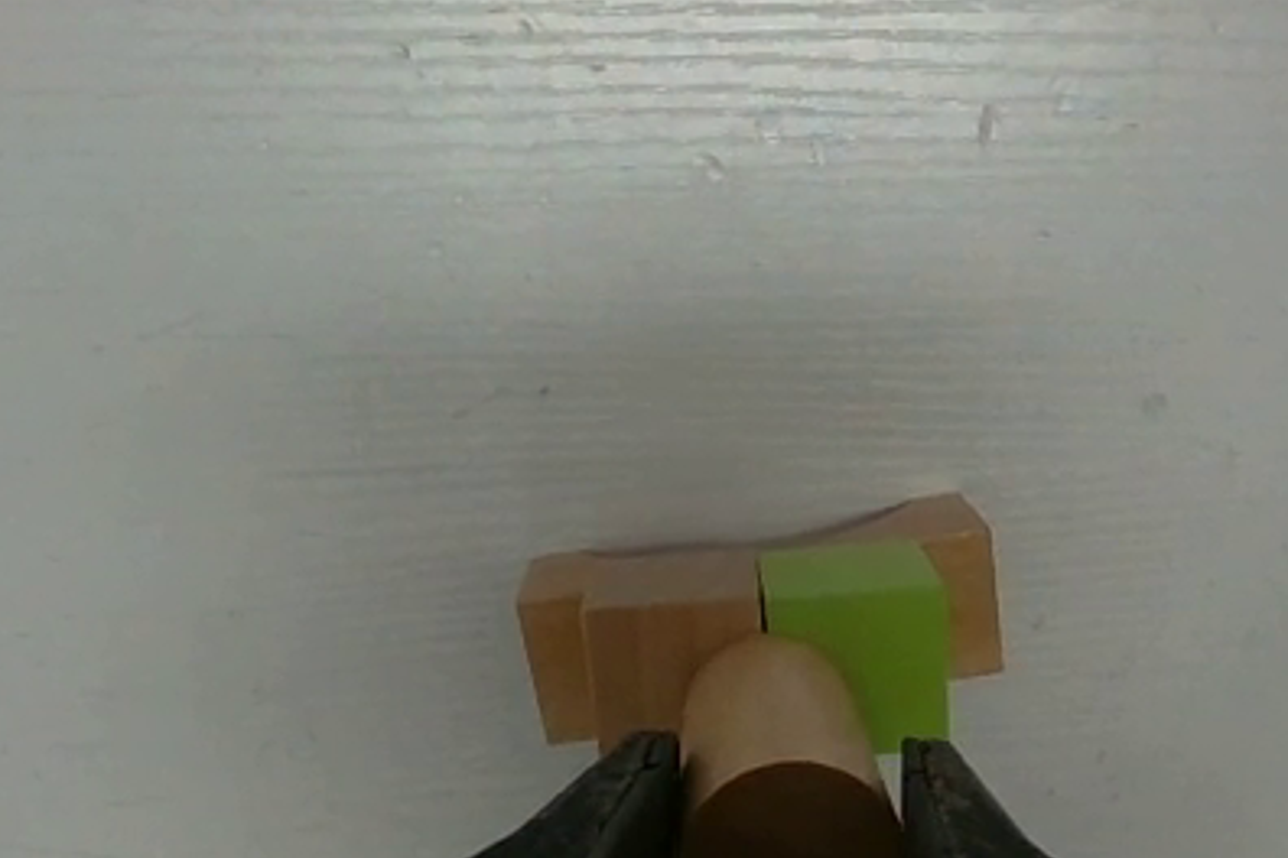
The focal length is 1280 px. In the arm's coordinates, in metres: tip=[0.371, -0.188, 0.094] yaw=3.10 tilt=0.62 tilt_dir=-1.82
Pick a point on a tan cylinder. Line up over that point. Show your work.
Tan cylinder: pixel (788, 846)
Going straight down, the gripper lands at: (788, 766)
Gap right in the picture ≈ -0.002 m
Gap up in the picture ≈ -0.001 m
Picture right, in the arm's axes = (cos(yaw), sin(yaw)) = (cos(3.10), sin(3.10)) = (-0.999, 0.042)
Picture up, in the arm's axes = (-sin(yaw), cos(yaw)) = (-0.042, -0.999)
Move = gap right · picture right + gap up · picture up = -0.002 · (-0.999, 0.042) + (-0.001) · (-0.042, -0.999) = (0.002, 0.001) m
Goal = tip + move = (0.371, -0.188) + (0.002, 0.001) = (0.373, -0.187) m
Length of the move = √(0.002² + 0.001²) = 0.002 m
Already lined up (within 0.02 m)? 0.002 < 0.02, so yes
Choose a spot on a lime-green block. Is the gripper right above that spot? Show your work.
Lime-green block: pixel (863, 602)
Going straight down, the gripper lands at: (788, 766)
Gap right in the picture ≈ 0.014 m
Gap up in the picture ≈ 0.012 m
Picture right, in the arm's axes = (cos(yaw), sin(yaw)) = (cos(3.10), sin(3.10)) = (-0.999, 0.042)
Picture up, in the arm's axes = (-sin(yaw), cos(yaw)) = (-0.042, -0.999)
Move = gap right · picture right + gap up · picture up = 0.014 · (-0.999, 0.042) + 0.012 · (-0.042, -0.999) = (-0.014, -0.011) m
Goal = tip + move = (0.371, -0.188) + (-0.014, -0.011) = (0.357, -0.199) m
Length of the move = √((-0.014)² + (-0.011)²) = 0.018 m
Lined up (within 0.02 m)? 0.018 < 0.02, so yes
